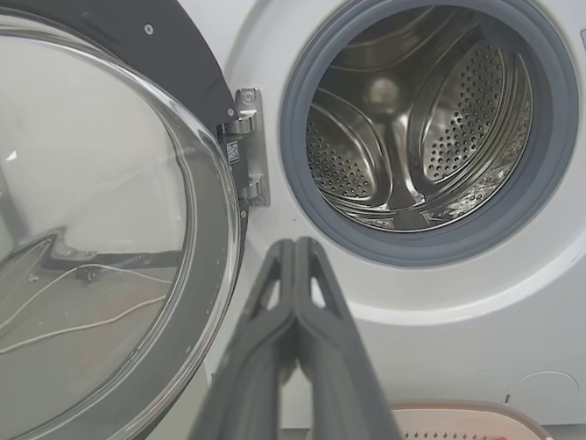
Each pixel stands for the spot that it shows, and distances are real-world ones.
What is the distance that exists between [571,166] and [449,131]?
387mm

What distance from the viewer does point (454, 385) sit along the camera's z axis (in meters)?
0.614

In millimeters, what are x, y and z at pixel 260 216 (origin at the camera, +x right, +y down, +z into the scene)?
(-41, -5, 547)

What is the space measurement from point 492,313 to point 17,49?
56.8 cm

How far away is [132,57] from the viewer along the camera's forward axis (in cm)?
34.1

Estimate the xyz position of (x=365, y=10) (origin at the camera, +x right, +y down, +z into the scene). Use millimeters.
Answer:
(75, -218, 444)

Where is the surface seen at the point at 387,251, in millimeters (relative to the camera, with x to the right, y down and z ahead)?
(122, 41, 558)

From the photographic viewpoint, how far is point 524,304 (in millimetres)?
549

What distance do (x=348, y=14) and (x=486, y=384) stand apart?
1.746 feet

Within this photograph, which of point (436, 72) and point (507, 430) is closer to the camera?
point (507, 430)

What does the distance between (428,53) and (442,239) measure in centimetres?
42.5

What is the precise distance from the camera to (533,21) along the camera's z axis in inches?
17.03

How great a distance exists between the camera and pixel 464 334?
1.884ft

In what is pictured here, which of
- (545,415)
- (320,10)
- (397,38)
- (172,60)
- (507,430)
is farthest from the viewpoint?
(397,38)

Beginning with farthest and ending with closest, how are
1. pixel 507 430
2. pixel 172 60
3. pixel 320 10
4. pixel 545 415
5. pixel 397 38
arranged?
pixel 397 38, pixel 545 415, pixel 507 430, pixel 320 10, pixel 172 60

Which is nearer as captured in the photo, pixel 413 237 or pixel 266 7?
pixel 266 7

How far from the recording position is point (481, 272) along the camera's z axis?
1.816ft

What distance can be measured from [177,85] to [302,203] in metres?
0.219

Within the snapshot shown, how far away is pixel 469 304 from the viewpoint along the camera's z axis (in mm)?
570

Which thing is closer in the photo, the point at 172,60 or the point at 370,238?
the point at 172,60

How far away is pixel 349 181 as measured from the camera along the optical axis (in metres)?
0.901

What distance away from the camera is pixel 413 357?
0.597 metres

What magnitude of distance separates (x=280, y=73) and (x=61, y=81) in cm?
25.5
